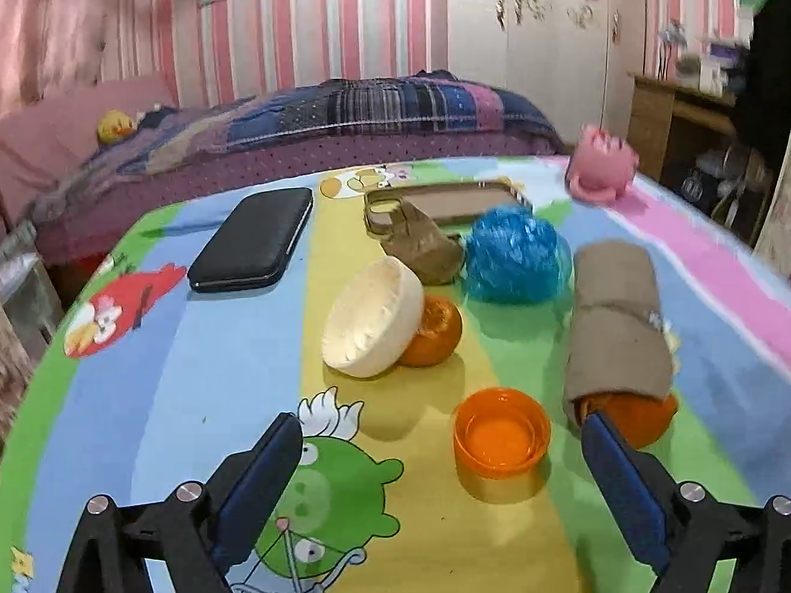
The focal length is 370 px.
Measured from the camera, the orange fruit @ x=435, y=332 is 17 centimetres away.
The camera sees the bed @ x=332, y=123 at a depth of 92 centimetres.
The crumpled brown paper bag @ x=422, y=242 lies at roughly 22 centimetres from the camera.
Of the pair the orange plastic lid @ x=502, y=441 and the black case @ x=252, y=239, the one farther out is the black case.
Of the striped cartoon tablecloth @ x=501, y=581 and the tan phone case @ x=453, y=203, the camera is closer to the striped cartoon tablecloth.
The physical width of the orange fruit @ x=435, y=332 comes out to 2 centimetres.
